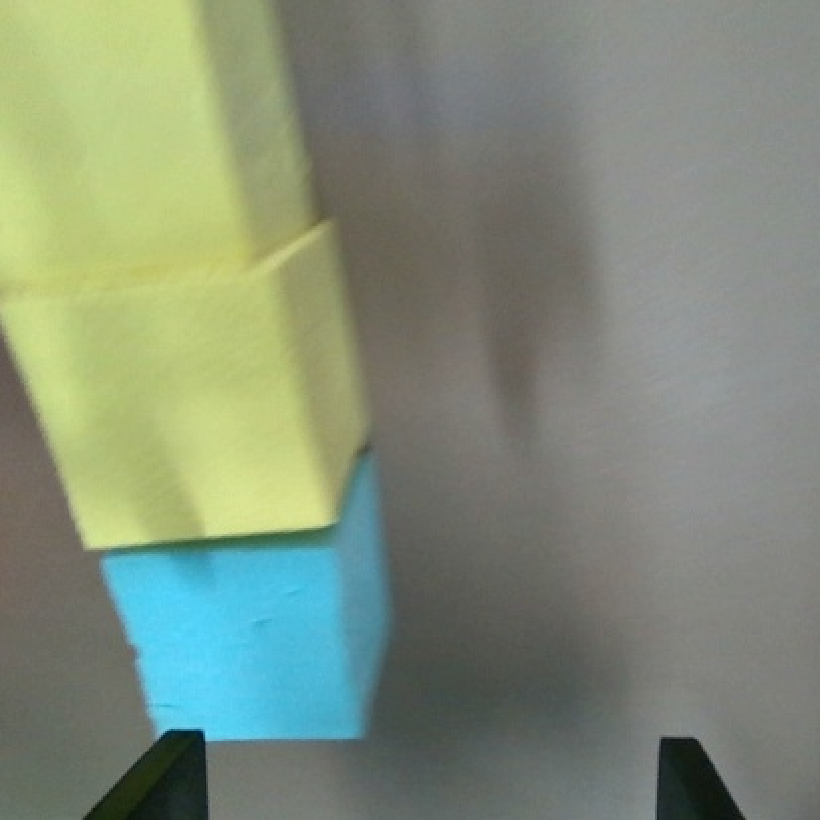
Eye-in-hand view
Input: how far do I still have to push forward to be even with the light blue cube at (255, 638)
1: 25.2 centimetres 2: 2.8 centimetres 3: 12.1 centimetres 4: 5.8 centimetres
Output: 2
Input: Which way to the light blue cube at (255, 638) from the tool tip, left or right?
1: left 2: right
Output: 1
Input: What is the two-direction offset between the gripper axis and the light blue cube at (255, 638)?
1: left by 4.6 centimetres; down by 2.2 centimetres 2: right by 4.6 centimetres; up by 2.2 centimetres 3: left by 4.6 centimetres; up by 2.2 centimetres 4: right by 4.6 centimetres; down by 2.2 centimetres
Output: 3
